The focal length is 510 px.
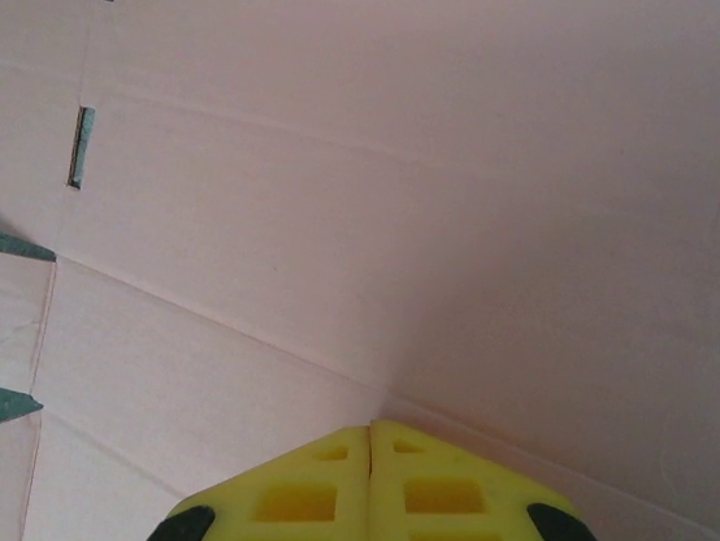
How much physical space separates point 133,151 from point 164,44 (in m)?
0.03

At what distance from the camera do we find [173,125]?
0.364 feet

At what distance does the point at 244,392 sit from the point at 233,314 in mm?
17

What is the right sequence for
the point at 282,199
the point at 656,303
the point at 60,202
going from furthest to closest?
the point at 60,202, the point at 282,199, the point at 656,303

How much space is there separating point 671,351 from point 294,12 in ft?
0.29

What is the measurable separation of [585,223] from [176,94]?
8.8cm

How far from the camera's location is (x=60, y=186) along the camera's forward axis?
127 millimetres

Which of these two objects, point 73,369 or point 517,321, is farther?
point 73,369

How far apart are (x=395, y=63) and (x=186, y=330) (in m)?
0.07

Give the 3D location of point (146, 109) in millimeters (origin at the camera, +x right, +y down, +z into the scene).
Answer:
(-48, -36, 114)

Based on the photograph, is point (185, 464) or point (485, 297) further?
point (185, 464)

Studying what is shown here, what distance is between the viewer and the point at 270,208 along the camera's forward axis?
102 mm

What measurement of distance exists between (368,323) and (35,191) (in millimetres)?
98

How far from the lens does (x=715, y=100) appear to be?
0.07 meters

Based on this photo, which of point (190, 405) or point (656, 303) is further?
point (190, 405)

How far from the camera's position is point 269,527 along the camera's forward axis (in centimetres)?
6.1

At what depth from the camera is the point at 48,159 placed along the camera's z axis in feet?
0.42

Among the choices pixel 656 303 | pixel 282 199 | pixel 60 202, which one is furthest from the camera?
pixel 60 202

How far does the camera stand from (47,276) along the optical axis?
13.0cm

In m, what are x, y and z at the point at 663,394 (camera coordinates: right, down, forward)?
(0.046, 0.019, 0.077)

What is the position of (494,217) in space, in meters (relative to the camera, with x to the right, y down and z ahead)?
(0.023, -0.009, 0.085)

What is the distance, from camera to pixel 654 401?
7.8 cm

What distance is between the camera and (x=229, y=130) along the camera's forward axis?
105 mm
